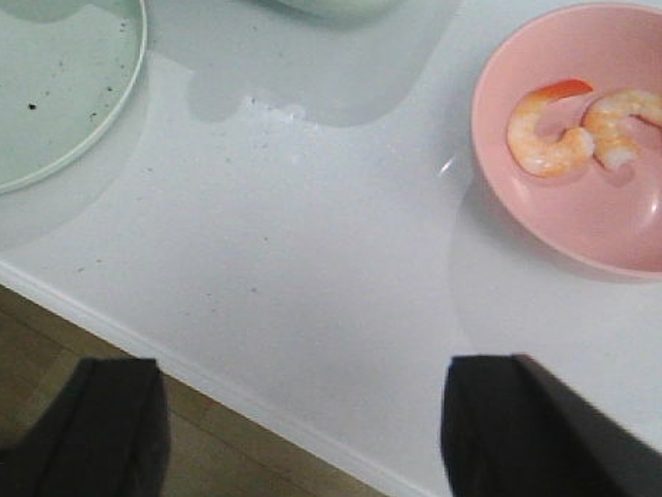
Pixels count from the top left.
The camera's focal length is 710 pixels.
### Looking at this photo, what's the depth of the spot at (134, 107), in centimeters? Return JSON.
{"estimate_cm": 37}

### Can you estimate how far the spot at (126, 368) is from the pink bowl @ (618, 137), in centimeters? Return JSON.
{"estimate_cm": 31}

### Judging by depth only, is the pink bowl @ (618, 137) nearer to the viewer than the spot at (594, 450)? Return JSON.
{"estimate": false}

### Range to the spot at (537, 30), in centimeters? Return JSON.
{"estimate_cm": 33}

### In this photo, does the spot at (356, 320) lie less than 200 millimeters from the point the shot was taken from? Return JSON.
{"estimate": false}

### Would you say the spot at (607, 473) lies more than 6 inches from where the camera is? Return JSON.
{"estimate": false}

